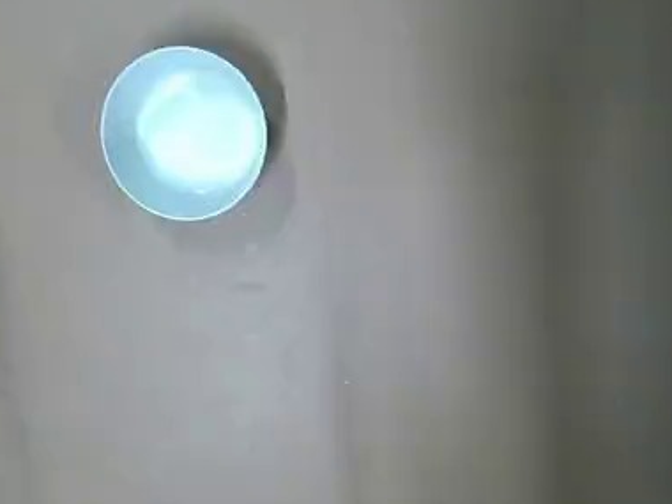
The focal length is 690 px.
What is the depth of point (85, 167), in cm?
53.9
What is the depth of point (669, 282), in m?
0.52
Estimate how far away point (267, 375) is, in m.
0.57
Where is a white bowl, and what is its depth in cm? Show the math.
Location: (184, 129)
Edges: (183, 46), (183, 220)
Apparent size = 220 - 46 = 174 px
True size: about 12.3 cm
Distance from the camera = focal length * true size / apparent size = 690 * 12.3 / 174 = 48.8 cm
